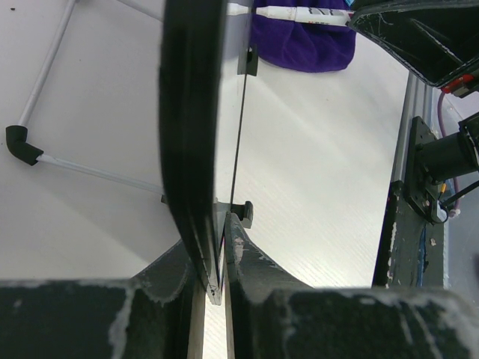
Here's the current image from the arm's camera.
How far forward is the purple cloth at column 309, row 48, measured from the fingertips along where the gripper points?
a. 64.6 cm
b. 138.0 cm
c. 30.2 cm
c.
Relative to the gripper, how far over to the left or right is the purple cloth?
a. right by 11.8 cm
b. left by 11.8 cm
a.
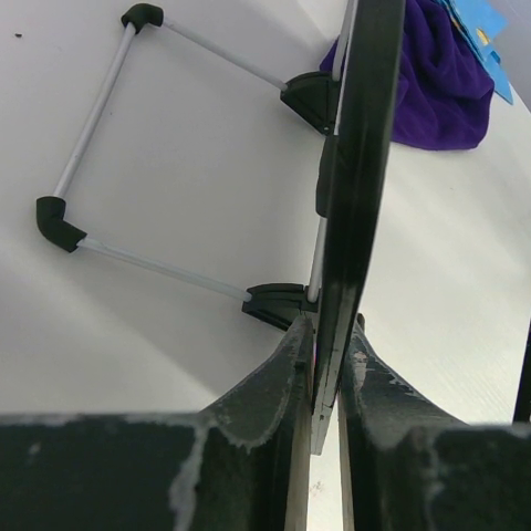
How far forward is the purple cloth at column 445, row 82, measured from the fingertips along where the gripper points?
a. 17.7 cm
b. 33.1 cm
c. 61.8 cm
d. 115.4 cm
b.
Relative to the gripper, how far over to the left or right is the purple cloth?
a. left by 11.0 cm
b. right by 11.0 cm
b.
